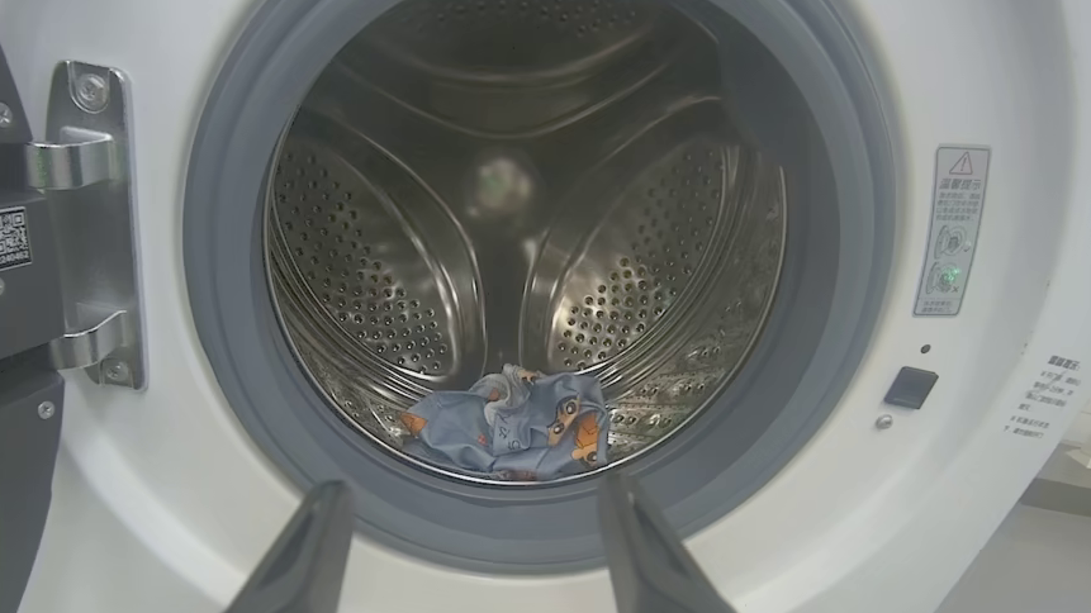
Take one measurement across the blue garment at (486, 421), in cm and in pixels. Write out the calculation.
Actual span ~ 13.6 cm
Edge pixels: (400, 417), (607, 427)
Apparent span = sqrt((607 - 400)**2 + (427 - 417)**2) = 207 px
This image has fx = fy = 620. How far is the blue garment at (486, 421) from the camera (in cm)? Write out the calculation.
Distance from the camera = focal length * actual span / apparent span = 620 * 13.6 / 207 = 40.7 cm
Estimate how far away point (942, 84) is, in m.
0.243
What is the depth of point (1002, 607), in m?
0.873
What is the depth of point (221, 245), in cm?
25.7
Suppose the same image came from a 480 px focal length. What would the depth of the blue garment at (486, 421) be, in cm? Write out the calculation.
Distance from the camera = focal length * actual span / apparent span = 480 * 13.6 / 207 = 31.5 cm
